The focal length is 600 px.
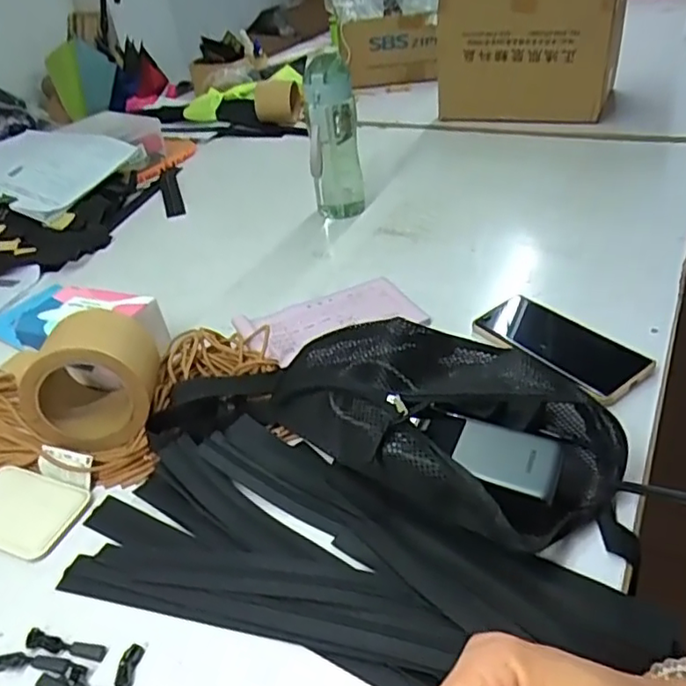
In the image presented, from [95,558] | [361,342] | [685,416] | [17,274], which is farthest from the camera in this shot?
[685,416]

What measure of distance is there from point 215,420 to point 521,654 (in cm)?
35.1

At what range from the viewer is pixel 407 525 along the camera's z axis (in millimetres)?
448

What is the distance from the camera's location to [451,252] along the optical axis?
74.5 centimetres

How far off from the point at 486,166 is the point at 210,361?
0.705m

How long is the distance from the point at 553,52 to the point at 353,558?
96.7cm

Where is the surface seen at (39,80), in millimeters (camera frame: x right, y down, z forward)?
(-1105, -954, 2199)

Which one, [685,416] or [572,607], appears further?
[685,416]

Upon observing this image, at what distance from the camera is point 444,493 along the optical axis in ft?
1.431

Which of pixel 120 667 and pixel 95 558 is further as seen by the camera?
pixel 95 558

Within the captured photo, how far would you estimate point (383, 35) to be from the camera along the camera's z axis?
1274mm

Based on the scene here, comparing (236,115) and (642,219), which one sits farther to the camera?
(236,115)

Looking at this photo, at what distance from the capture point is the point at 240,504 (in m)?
0.479

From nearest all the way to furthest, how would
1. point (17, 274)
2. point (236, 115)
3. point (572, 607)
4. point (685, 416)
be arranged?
point (572, 607)
point (17, 274)
point (236, 115)
point (685, 416)

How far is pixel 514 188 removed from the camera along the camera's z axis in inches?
42.12

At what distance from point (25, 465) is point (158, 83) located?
6.223ft

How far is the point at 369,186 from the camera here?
3.964 ft

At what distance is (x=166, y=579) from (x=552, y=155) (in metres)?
0.880

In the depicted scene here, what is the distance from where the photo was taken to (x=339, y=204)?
895 mm

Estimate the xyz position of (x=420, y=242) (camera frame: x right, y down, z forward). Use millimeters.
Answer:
(101, -131, 785)

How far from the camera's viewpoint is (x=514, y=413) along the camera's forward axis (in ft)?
1.604

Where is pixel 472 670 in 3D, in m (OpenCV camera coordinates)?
(0.048, 0.121, 0.224)

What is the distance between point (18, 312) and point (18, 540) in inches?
14.58
